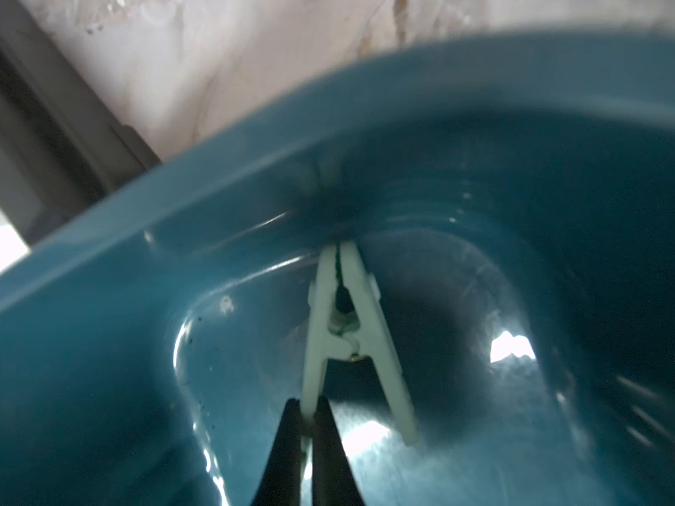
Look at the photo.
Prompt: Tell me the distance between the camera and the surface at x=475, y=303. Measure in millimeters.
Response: About 92 mm.

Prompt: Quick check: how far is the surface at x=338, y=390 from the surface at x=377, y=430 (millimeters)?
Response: About 18 mm.

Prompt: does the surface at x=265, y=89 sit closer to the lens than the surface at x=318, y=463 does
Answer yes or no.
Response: No.

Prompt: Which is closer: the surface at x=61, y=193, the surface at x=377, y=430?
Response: The surface at x=61, y=193.

